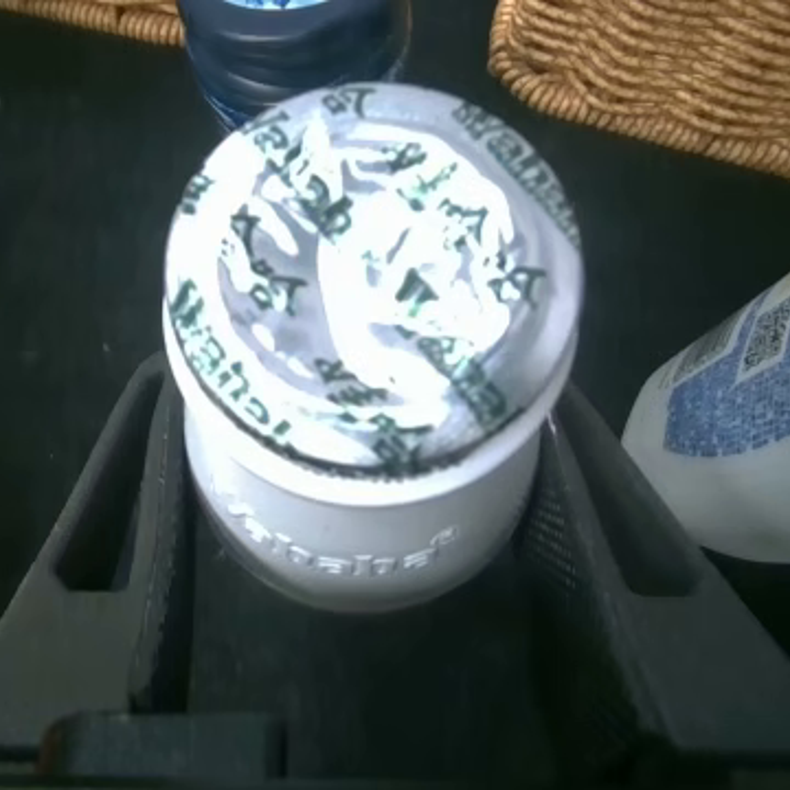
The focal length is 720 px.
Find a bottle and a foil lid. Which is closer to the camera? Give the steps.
Bottle: pixel (271, 47), depth ≈ 12.6 cm
Foil lid: pixel (374, 244), depth ≈ 8.3 cm
Compare the depths: 8.3 < 12.6
Answer: foil lid
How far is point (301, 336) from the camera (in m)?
0.081
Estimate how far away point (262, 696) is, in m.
0.175
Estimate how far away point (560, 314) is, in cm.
8.4
